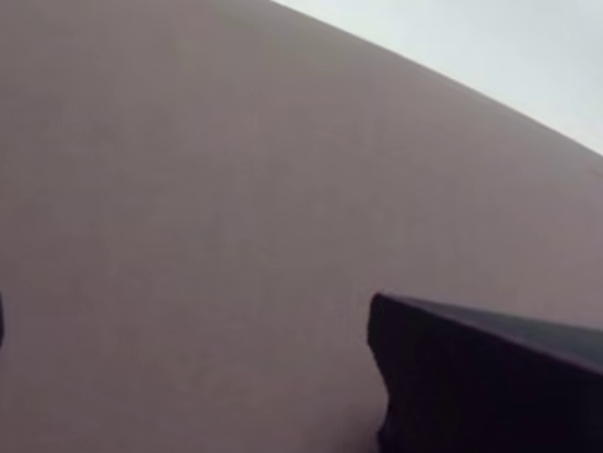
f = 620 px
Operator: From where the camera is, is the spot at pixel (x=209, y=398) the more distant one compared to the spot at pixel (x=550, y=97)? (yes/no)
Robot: No.
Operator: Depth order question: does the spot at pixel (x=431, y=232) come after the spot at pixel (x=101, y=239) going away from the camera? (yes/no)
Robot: Yes.
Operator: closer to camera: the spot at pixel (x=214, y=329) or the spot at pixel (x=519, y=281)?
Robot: The spot at pixel (x=214, y=329).
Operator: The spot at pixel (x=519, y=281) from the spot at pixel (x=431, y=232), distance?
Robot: 4 inches.
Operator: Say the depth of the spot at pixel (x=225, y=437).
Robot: 10 inches.
